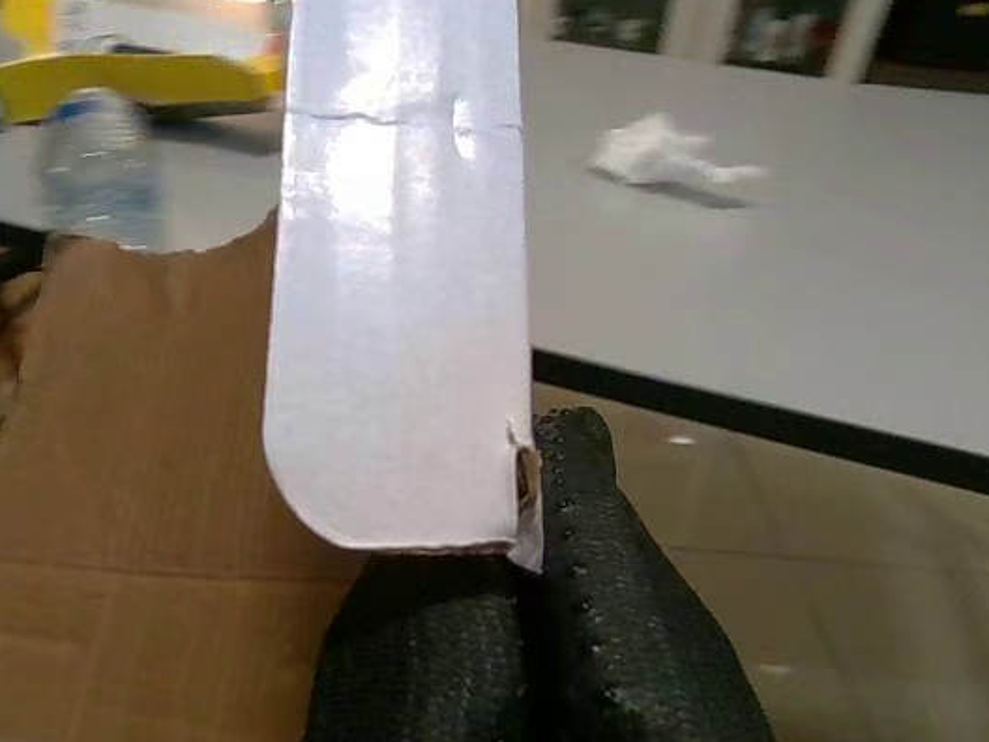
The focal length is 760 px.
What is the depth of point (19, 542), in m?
0.17
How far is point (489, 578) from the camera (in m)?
0.06
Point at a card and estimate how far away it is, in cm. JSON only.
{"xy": [399, 231], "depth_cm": 7.9}
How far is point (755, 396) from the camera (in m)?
0.28
